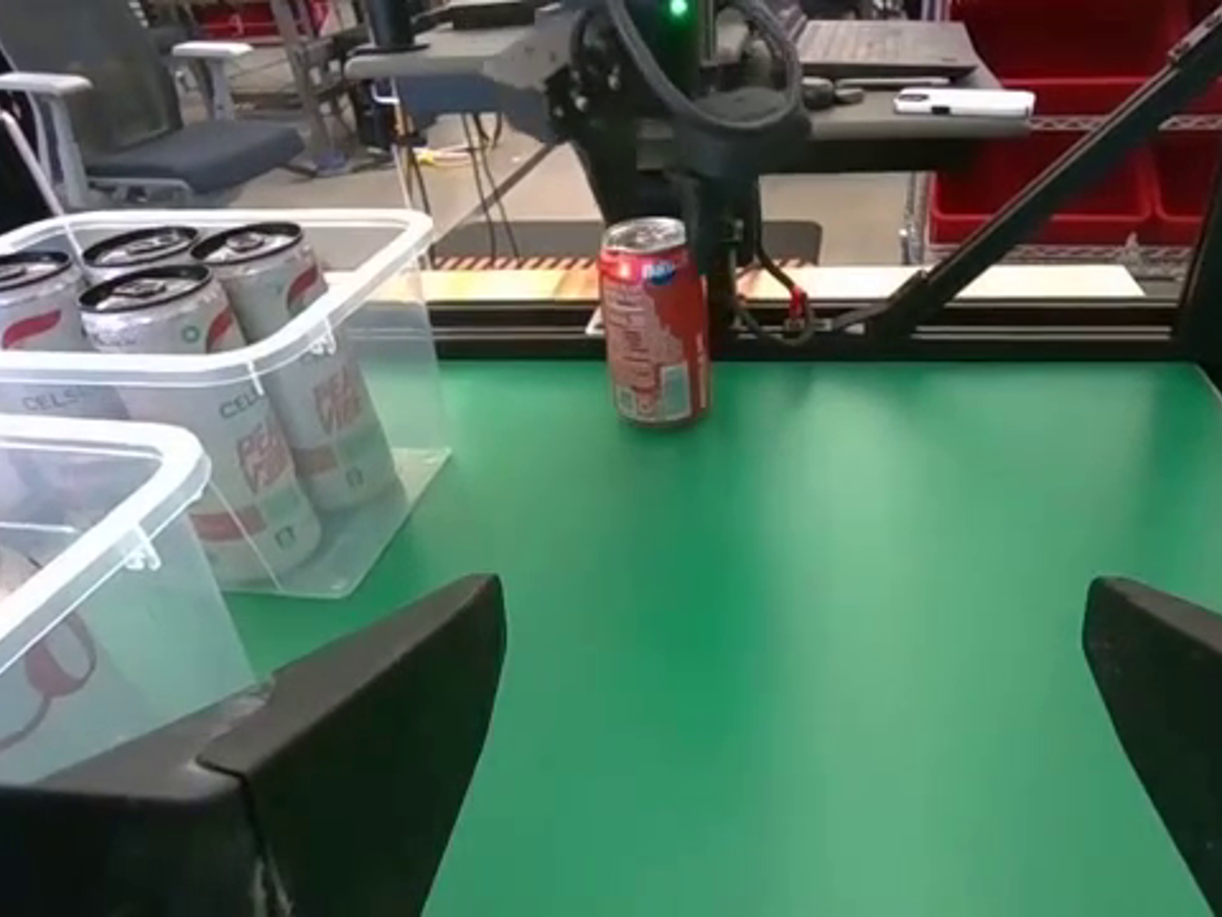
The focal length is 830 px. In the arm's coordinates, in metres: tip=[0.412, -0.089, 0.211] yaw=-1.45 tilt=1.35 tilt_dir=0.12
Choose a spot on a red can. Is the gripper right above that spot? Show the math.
Red can: at (653, 296)
Where the gripper would land: below the picture
Gap right in the picture: about -0.054 m
Gap up in the picture: about 0.380 m
Picture right, in the arm's axes = (cos(yaw), sin(yaw)) = (cos(-1.45), sin(-1.45)) = (0.121, -0.993)
Picture up, in the arm's axes = (-sin(yaw), cos(yaw)) = (0.993, 0.121)
Move = gap right * picture right + gap up * picture up = -0.054 * (0.121, -0.993) + 0.380 * (0.993, 0.121) = (0.371, 0.100) m
Goal = tip + move = (0.412, -0.089) + (0.371, 0.100) = (0.783, 0.011) m
Length of the move = sqrt(0.371^2 + 0.100^2) = 0.384 m
Lined up (within 0.02 m)? 0.384 >= 0.02, so no
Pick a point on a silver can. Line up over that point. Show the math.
Silver can: at (154, 245)
Where the gripper would land: below the picture
Gap right in the picture: about -0.301 m
Gap up in the picture: about 0.329 m
Picture right, in the arm's axes = (cos(yaw), sin(yaw)) = (cos(-1.45), sin(-1.45)) = (0.121, -0.993)
Picture up, in the arm's axes = (-sin(yaw), cos(yaw)) = (0.993, 0.121)
Move = gap right * picture right + gap up * picture up = -0.301 * (0.121, -0.993) + 0.329 * (0.993, 0.121) = (0.290, 0.339) m
Goal = tip + move = (0.412, -0.089) + (0.290, 0.339) = (0.702, 0.250) m
Length of the move = sqrt(0.290^2 + 0.339^2) = 0.446 m
Lined up already (within 0.02 m)? 0.446 >= 0.02, so no
